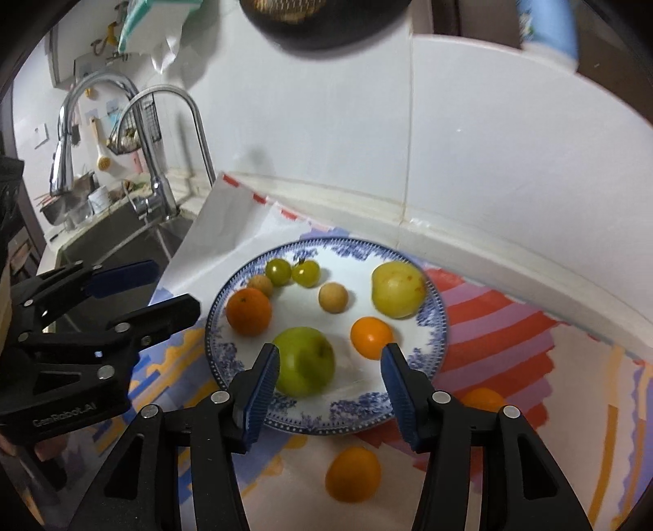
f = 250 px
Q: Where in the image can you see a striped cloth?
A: 509,327
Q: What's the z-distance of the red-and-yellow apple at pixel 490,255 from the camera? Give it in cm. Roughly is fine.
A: no red-and-yellow apple in view
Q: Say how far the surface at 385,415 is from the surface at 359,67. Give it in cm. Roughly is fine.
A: 30
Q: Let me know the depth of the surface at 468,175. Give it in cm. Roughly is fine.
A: 19
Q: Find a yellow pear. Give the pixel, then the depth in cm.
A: 397,289, 19 centimetres
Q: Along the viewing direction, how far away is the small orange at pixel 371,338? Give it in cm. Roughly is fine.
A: 18
